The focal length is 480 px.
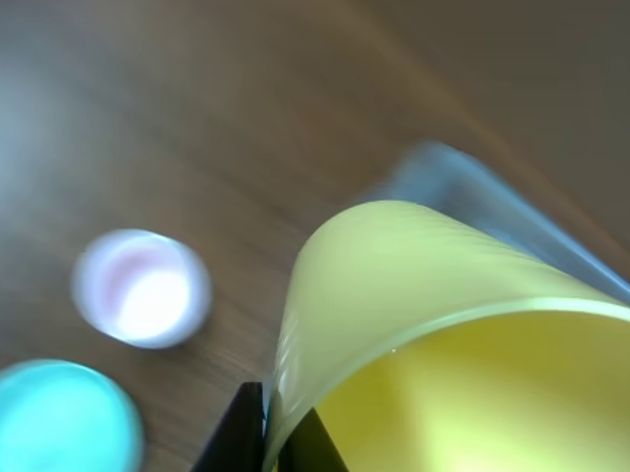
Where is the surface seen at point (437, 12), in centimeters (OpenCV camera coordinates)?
(12.4, -22.8, 49.8)

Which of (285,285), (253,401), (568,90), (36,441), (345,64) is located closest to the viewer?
(253,401)

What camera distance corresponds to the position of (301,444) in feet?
0.221

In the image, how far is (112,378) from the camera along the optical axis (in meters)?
0.376

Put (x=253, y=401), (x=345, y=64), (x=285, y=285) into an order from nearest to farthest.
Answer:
(x=253, y=401) < (x=285, y=285) < (x=345, y=64)

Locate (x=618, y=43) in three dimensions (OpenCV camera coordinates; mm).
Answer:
(307, -195, 508)

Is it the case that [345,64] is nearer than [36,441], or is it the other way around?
[36,441]

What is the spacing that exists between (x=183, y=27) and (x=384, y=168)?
0.772ft

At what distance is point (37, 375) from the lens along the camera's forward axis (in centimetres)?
34.8

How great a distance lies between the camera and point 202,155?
42.2cm

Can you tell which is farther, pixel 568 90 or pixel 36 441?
pixel 568 90

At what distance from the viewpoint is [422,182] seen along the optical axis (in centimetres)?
51.1

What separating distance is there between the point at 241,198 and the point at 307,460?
1.250 feet

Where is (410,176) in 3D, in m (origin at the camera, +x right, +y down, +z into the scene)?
(0.098, -0.062, 0.506)

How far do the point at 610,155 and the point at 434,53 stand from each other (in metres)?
0.217

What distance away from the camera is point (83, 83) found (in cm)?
38.7

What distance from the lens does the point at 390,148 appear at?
0.500 m

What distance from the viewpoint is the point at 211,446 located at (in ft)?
0.218

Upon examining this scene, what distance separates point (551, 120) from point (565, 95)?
0.093 ft

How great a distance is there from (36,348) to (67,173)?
0.142m

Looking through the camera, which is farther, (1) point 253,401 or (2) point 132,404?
(2) point 132,404

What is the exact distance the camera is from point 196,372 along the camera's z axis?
403mm

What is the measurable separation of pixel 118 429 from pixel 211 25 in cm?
36.2
